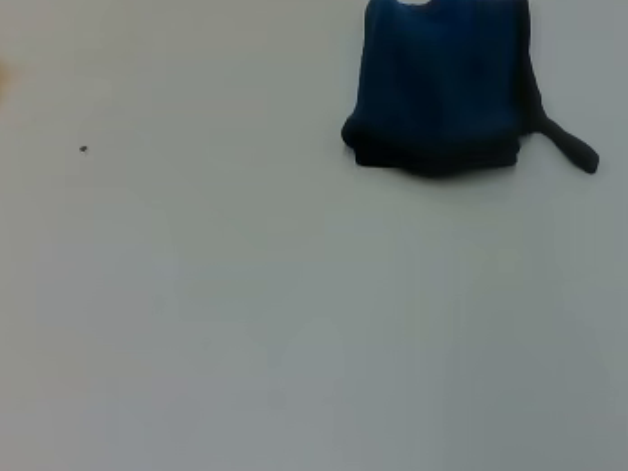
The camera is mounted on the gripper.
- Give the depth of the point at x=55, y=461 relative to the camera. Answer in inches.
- roughly 19.8 inches
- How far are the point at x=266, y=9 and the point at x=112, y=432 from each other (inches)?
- roughly 10.6 inches
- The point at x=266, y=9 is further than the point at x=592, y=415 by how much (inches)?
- roughly 6.0 inches
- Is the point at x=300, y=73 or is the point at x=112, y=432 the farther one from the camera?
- the point at x=300, y=73
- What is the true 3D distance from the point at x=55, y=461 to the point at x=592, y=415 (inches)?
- roughly 9.6 inches
